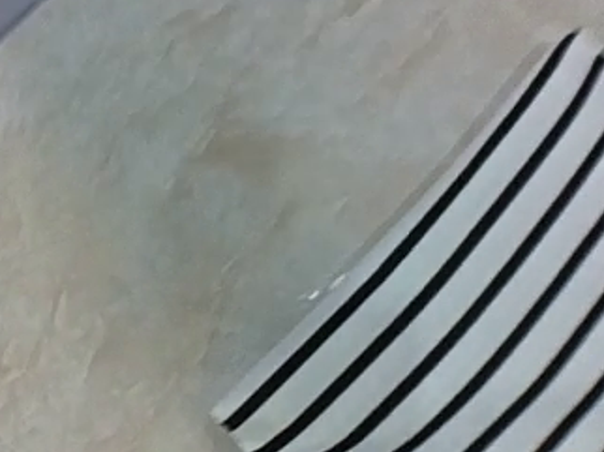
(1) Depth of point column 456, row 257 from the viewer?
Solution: 25.1 cm
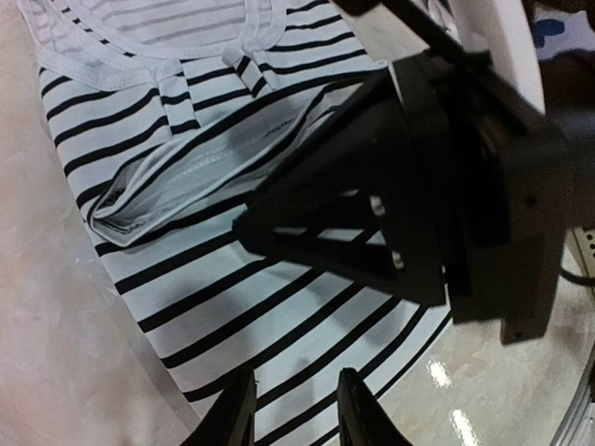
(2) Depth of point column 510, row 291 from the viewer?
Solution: 6.2 cm
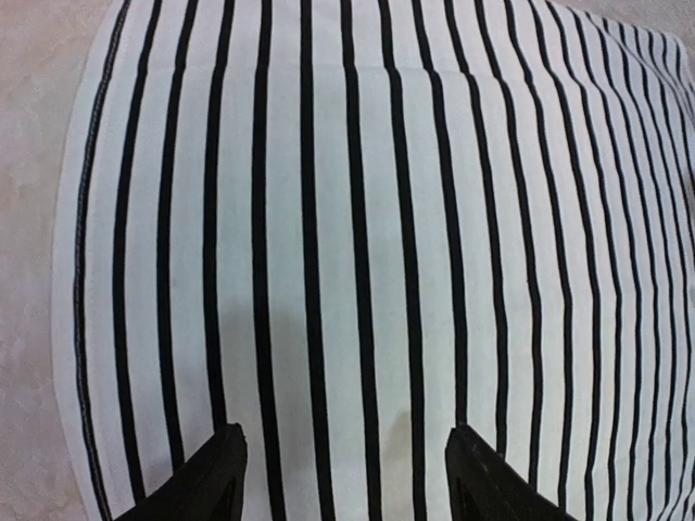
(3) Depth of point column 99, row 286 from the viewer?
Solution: 12.2 cm
